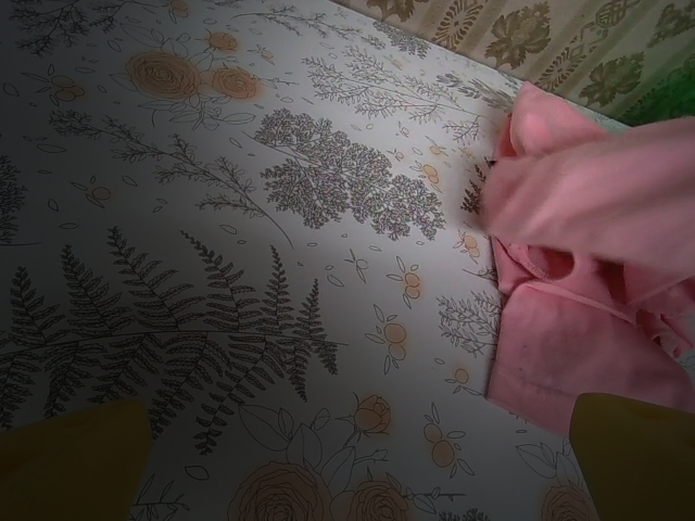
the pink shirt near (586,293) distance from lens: 26.8cm
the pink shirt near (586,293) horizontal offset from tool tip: 14.8cm to the right
